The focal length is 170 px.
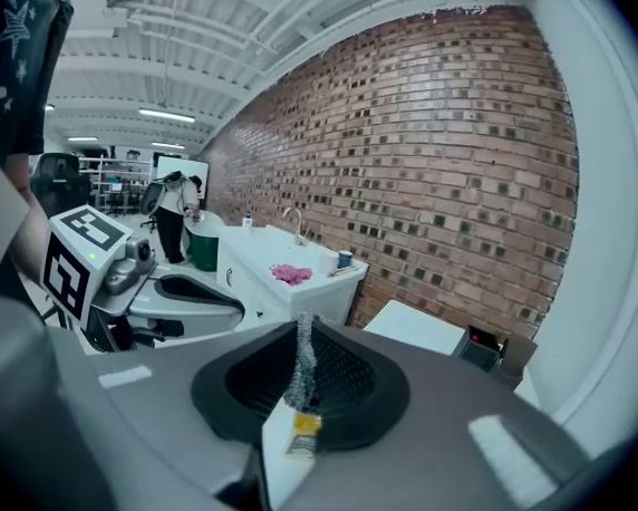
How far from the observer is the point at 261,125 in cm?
145.8

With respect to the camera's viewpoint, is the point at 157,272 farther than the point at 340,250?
No

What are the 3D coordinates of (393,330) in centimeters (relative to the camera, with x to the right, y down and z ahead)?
(23.3, 23.9, 49.6)

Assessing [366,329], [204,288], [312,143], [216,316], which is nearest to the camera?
[216,316]

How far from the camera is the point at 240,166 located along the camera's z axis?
73.33 inches

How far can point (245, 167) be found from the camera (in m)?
1.748

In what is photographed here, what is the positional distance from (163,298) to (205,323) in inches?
1.62

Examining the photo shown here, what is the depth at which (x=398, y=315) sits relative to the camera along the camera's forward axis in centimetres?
58.7

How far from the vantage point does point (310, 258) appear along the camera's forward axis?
98.2cm

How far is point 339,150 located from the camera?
2.909 feet

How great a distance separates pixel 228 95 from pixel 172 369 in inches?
131.40

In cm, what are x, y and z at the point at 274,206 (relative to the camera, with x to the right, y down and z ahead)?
(-37.9, -41.7, 137.9)

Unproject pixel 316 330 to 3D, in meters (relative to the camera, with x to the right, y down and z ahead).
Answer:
(-0.001, 0.046, 0.100)

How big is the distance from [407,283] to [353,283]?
25.9 centimetres

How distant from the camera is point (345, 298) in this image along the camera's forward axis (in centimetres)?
84.2

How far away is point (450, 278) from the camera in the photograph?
1.986ft

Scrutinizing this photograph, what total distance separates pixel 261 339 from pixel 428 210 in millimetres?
777

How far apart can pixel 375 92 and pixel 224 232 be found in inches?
50.17

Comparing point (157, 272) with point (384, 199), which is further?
point (384, 199)

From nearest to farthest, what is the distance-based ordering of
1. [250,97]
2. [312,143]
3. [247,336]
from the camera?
[247,336] → [312,143] → [250,97]

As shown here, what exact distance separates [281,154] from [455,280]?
146.0 centimetres

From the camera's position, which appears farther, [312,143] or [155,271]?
[312,143]

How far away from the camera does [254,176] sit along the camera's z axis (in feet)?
5.243
